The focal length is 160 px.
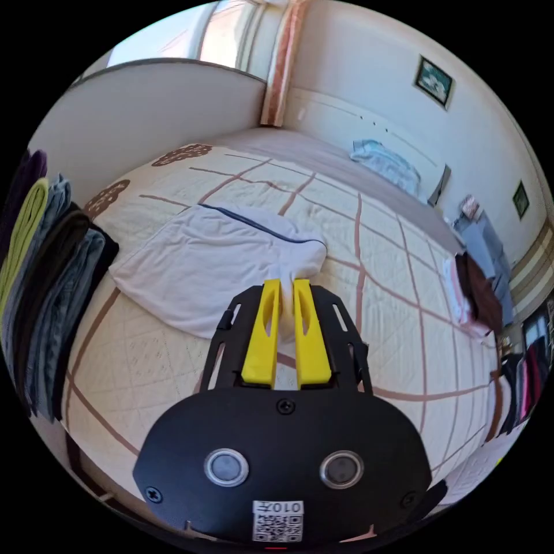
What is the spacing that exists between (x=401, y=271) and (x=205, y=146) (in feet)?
2.888

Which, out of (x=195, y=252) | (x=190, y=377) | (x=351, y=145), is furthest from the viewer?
(x=351, y=145)

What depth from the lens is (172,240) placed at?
9.44 inches

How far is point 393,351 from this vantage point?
0.212 m

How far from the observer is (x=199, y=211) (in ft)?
0.948

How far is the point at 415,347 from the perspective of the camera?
223mm

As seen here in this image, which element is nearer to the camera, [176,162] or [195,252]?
[195,252]

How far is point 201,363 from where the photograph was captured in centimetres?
16.0

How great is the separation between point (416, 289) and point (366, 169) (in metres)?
1.087

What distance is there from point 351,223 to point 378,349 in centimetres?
30.7

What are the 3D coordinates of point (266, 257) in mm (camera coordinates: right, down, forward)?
(-21, -43, 267)

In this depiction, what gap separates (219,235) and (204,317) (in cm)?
14.8

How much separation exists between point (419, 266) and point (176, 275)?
0.585m

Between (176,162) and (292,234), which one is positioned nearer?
(292,234)

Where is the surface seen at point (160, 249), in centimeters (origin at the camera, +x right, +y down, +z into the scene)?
(-20.0, -5.7, 22.5)

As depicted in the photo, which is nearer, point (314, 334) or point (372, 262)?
point (314, 334)

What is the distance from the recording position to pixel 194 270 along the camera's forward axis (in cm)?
22.2

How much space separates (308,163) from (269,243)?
58.2 cm

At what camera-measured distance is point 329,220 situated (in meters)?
0.357

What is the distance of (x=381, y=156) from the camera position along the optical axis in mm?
924

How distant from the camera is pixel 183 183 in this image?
337 mm

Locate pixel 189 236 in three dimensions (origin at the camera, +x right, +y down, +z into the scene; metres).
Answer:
(-0.157, -0.082, 0.253)

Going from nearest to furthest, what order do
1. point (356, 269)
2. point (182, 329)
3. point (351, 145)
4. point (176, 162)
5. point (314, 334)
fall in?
point (314, 334) < point (182, 329) < point (356, 269) < point (176, 162) < point (351, 145)
